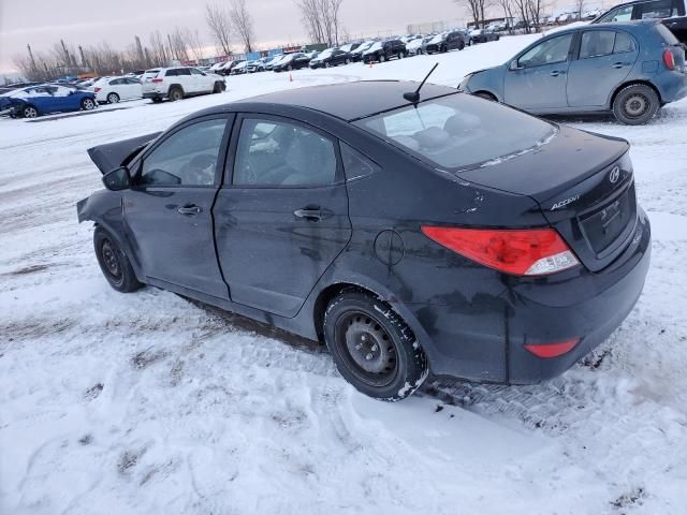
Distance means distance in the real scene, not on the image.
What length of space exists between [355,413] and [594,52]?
316 inches

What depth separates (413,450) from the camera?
8.73ft

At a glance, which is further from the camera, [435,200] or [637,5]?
[637,5]

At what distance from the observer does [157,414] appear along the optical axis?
3148 mm

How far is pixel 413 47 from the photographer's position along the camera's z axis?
138 feet

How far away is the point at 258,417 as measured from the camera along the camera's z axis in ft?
9.91

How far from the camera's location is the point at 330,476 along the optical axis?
255 centimetres

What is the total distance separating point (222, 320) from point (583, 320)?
2745mm

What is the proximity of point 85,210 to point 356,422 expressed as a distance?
333 centimetres

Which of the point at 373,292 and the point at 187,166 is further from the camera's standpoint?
the point at 187,166

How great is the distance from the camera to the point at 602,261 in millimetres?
2482

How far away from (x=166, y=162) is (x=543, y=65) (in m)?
7.44

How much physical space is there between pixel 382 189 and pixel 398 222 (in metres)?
0.21

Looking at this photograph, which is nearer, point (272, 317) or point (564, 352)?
point (564, 352)

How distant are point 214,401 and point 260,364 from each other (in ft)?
1.41

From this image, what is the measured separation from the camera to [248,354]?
368cm

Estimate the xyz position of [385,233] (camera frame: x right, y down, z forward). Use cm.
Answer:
(20, -12, 260)

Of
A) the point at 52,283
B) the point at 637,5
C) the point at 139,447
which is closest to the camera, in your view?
the point at 139,447

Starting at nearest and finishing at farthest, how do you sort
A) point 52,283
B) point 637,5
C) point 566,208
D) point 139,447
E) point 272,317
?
point 566,208, point 139,447, point 272,317, point 52,283, point 637,5

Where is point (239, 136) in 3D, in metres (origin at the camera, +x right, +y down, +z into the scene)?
(-0.65, -0.76, 3.40)

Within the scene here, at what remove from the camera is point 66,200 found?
29.1ft

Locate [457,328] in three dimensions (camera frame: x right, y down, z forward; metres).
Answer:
(0.53, 0.33, 2.50)

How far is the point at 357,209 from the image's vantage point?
2.70 m
